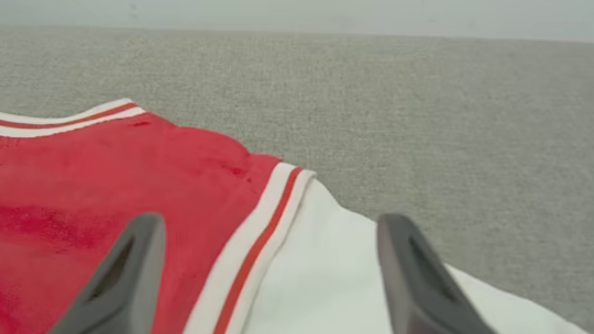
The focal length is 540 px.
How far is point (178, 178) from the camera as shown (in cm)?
21.5

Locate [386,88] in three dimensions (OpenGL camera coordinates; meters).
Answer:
(0.048, 0.043, -0.298)

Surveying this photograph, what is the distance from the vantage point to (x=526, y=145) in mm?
262

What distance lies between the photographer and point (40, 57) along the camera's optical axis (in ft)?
1.025

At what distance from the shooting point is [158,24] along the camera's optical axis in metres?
0.522

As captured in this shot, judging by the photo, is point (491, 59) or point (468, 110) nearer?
point (468, 110)

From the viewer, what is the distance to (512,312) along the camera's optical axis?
7.11 inches

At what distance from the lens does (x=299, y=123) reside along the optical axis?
264mm

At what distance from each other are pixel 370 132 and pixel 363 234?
7.1cm

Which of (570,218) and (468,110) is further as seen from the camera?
(468,110)

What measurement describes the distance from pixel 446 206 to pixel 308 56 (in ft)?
0.477

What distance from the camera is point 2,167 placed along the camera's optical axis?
0.688ft

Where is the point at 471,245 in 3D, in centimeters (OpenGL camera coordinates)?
(6.7, -3.0, -20.8)

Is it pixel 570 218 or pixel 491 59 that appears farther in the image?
pixel 491 59

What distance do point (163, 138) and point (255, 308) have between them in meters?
0.092

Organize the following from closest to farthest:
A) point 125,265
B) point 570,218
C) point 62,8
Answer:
point 125,265 < point 570,218 < point 62,8

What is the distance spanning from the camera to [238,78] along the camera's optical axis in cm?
29.8

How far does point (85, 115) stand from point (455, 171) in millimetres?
174

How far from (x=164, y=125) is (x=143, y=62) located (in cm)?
9.1

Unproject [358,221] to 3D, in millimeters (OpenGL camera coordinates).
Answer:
(24, -21, -211)

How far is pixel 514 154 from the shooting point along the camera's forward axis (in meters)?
0.256

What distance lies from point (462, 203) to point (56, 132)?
179 mm

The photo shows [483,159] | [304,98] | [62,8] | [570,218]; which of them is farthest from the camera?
[62,8]
